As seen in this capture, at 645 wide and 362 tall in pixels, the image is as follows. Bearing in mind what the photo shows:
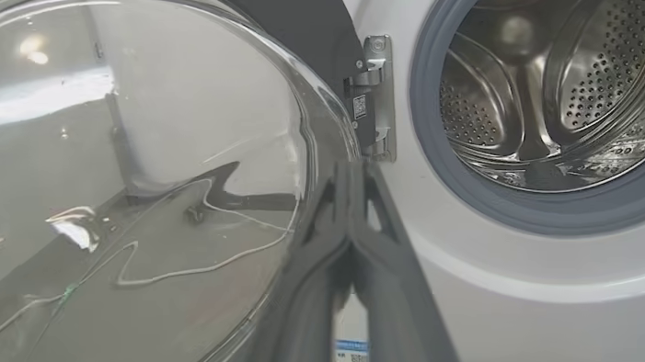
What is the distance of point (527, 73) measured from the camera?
0.78 m

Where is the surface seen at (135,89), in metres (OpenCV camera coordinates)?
(-0.116, -0.057, 0.289)

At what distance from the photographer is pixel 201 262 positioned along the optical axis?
0.33 meters

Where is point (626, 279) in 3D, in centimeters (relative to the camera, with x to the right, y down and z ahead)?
(35.2, 11.7, 50.0)

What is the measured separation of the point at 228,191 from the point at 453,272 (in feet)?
1.04

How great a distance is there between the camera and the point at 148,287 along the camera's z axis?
1.070ft

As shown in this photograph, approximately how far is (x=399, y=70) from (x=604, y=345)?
419 millimetres

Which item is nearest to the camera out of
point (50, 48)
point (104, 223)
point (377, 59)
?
point (50, 48)

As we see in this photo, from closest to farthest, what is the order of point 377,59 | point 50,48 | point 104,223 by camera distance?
point 50,48, point 104,223, point 377,59

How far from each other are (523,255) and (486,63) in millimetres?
400

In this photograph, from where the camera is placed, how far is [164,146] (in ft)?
1.01

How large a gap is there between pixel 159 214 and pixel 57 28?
13.0cm

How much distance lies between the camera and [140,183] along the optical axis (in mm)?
309

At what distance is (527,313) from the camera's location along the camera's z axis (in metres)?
0.54

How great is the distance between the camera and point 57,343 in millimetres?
306

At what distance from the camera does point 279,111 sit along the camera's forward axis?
322 millimetres

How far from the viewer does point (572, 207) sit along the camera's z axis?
494 mm

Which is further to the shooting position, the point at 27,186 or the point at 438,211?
the point at 438,211

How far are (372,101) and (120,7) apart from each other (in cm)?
23.8

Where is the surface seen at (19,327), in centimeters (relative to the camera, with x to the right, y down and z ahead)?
(-18.1, 8.7, 29.2)

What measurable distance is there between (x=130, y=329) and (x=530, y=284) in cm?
43.3

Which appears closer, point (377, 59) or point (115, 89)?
point (115, 89)

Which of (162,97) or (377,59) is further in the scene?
(377,59)
